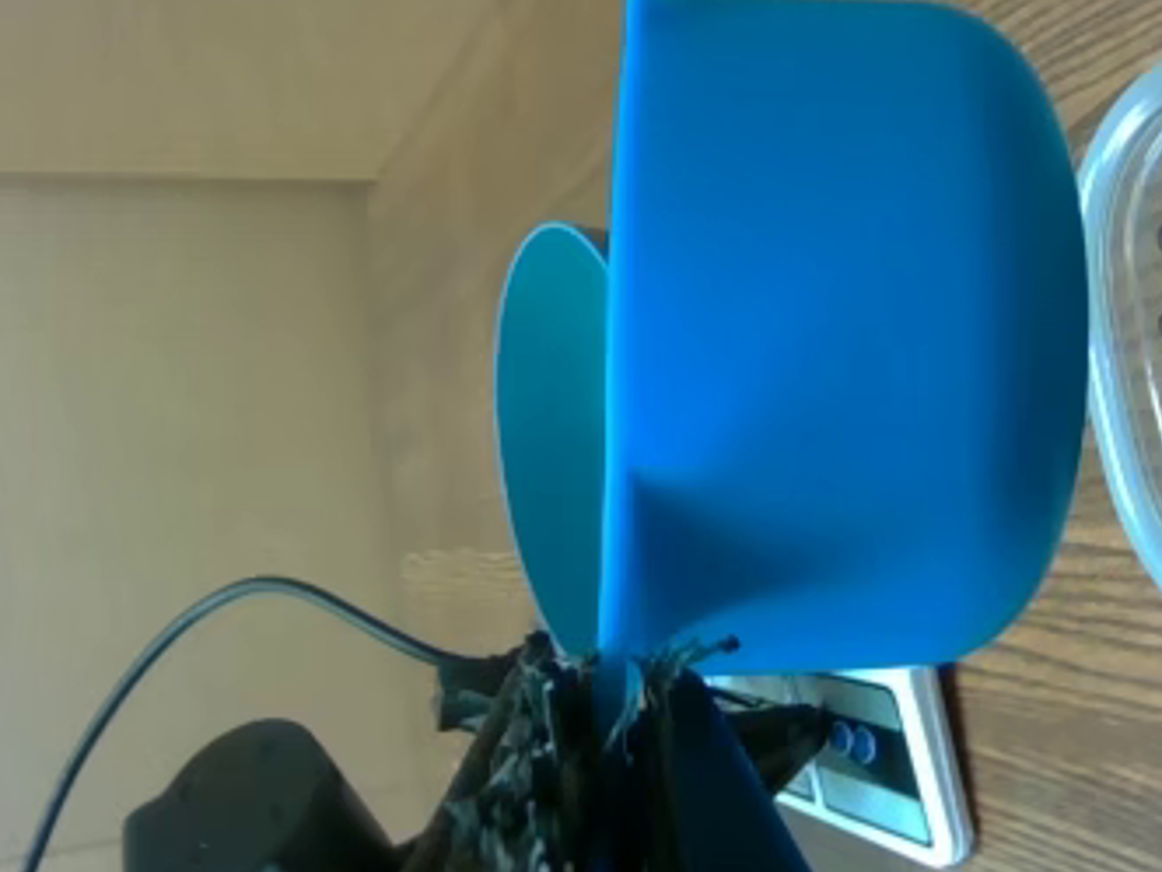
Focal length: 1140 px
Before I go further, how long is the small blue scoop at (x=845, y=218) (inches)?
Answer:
2.4 in.
